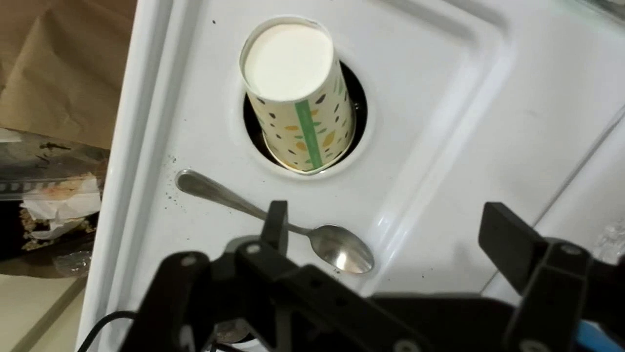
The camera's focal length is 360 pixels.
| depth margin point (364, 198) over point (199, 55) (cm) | 5.0 |
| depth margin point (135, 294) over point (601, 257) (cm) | 7.4 |
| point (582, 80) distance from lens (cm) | 25.9 |
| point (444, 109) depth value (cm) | 28.7 |
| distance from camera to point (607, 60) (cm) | 25.3 |
